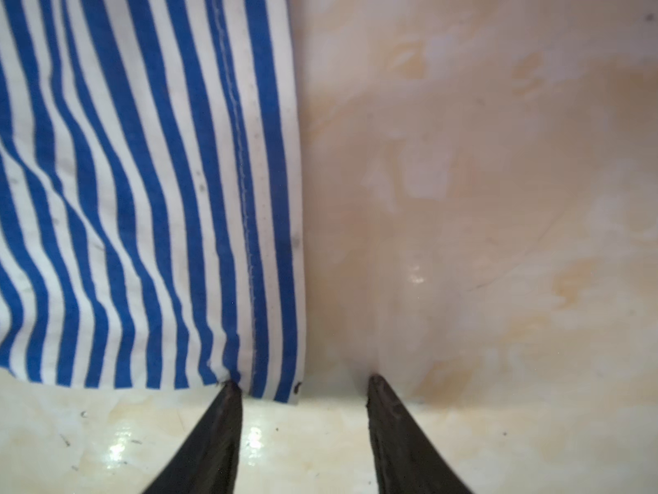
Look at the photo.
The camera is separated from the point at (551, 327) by 93 millimeters.
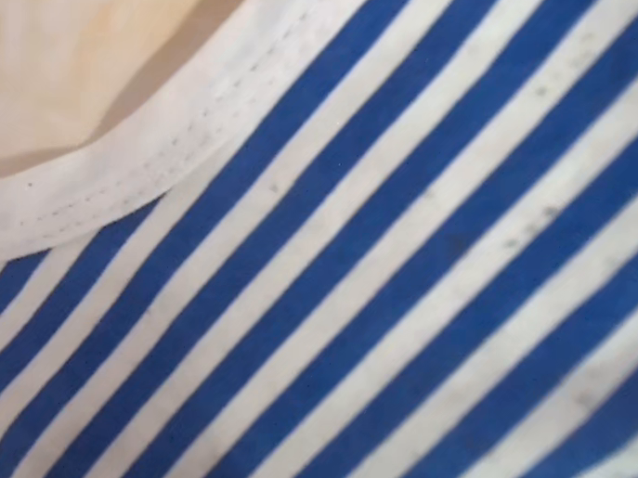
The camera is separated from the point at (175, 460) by 96 millimeters.
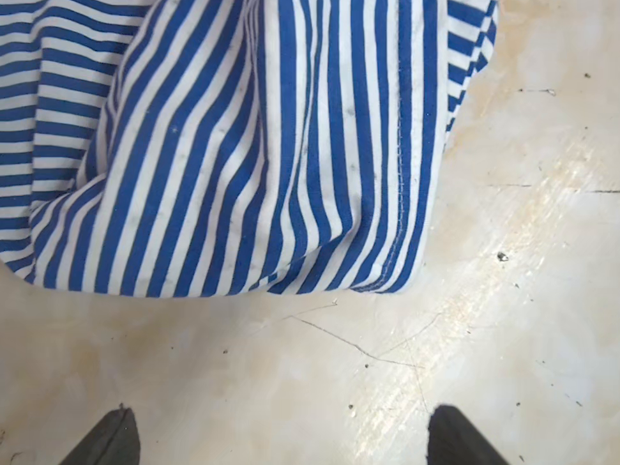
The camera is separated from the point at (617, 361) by 208 millimeters.
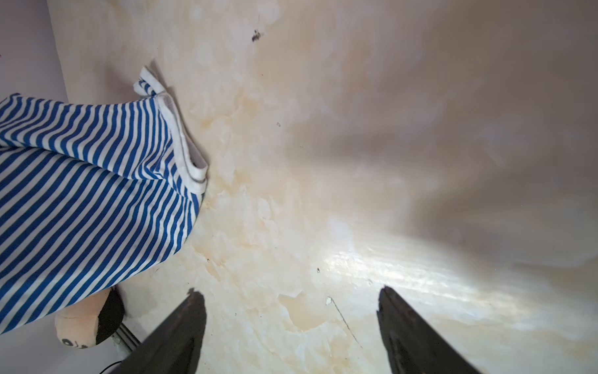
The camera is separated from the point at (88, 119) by 232 millimeters.
